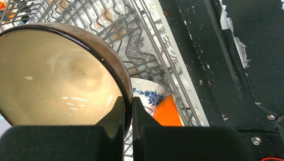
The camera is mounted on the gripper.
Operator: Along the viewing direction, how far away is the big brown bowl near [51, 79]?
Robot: about 0.182 meters
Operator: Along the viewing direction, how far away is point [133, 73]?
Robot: about 0.395 meters
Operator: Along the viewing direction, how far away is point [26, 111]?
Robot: about 0.170 meters
